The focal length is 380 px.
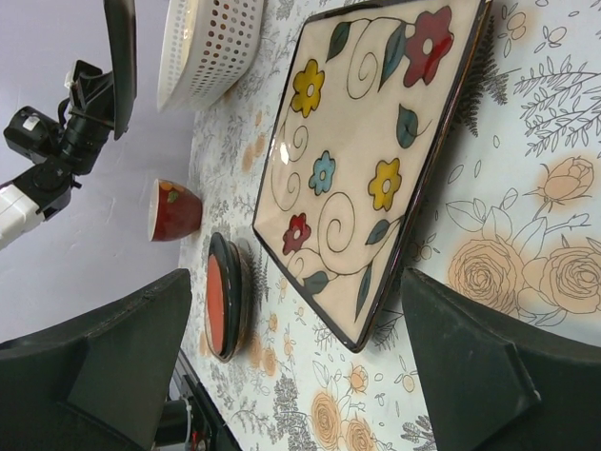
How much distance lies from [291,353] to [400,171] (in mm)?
197

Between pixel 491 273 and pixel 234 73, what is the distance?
0.452 m

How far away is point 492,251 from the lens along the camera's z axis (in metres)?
0.176

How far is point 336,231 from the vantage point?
27.4cm

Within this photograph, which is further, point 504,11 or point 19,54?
point 19,54

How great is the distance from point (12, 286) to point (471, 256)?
32.50 inches

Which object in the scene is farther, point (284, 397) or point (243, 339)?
point (243, 339)

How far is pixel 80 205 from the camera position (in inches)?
29.61

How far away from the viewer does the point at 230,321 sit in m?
0.390

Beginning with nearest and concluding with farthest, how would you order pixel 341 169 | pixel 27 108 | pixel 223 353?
pixel 341 169 → pixel 223 353 → pixel 27 108

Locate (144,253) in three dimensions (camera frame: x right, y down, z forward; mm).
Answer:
(-342, 61, 814)

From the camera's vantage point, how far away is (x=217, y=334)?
450 millimetres

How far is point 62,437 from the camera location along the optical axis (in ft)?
0.229

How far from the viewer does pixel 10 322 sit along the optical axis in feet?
2.311

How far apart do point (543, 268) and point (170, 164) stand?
0.794 meters

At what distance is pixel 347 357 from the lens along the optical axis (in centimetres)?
26.4

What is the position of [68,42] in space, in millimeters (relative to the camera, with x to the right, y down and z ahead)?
(-455, -359, 727)

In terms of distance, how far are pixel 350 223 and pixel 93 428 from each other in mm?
204

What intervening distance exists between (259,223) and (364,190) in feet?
0.518

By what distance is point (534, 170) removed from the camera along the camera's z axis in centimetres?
16.3

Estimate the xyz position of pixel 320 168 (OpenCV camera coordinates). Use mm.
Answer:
(16, -46, 304)

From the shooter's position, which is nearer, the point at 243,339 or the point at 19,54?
the point at 243,339

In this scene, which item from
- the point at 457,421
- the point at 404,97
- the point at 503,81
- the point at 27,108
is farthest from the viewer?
the point at 27,108
